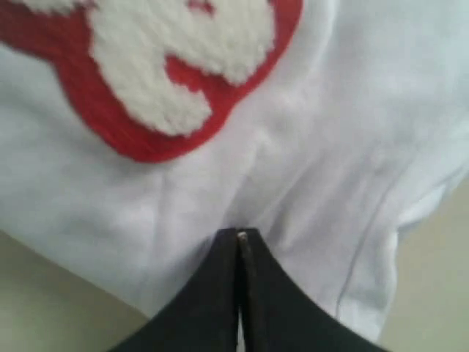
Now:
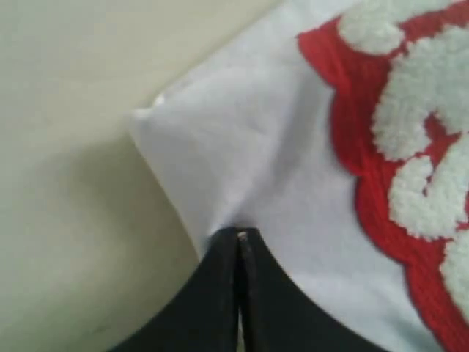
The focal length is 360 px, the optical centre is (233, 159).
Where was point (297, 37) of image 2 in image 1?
out of view
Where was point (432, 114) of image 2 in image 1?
out of view
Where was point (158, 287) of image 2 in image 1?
out of view
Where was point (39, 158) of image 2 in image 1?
out of view
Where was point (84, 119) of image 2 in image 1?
out of view
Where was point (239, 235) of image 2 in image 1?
on the gripper
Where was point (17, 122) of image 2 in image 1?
out of view
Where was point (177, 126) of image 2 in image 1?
out of view
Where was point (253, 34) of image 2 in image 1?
out of view
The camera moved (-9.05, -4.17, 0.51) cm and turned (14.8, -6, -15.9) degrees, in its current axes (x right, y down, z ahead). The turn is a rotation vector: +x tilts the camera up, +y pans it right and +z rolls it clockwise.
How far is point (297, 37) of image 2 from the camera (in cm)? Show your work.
Same point in image 1: out of view, so can't triangulate
Depth by eye ≈ 14.1 cm
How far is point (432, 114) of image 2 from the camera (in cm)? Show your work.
Same point in image 1: out of view, so can't triangulate
Depth by eye ≈ 14.1 cm
